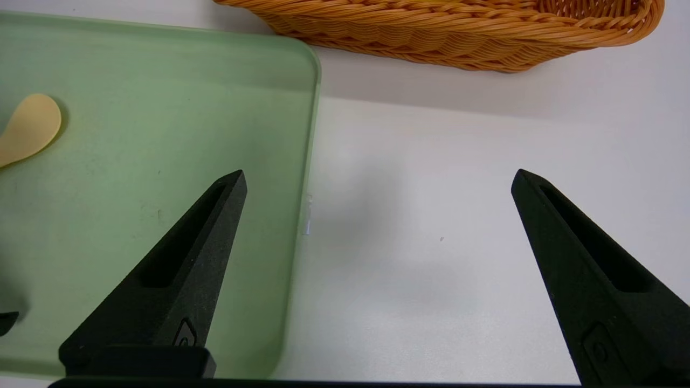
**Is the point at (319, 277) more distant from the camera than 100 millimeters?**
Yes

**Tell me the distance from the camera to the point at (646, 110). Report lengths in millimetres. Tell me briefly.**
Its depth is about 292 millimeters.

**Find the depth of the point at (188, 116). Report lengths in millimetres. Tell me briefly.**
Roughly 279 millimeters.

